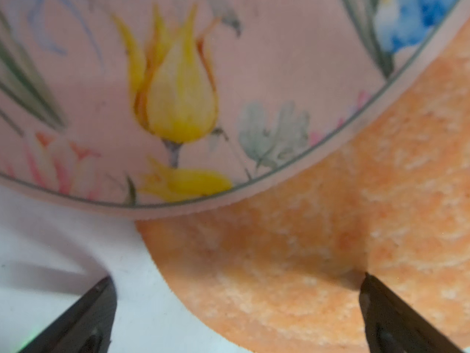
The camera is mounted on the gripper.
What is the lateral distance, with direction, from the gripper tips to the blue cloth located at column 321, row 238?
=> No blue cloth in view, so I can't say.
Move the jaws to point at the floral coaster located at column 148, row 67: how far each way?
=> 21 mm left; 78 mm up
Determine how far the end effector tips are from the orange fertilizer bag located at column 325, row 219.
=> I can't see the orange fertilizer bag here.
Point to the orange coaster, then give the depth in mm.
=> column 416, row 183, 82 mm
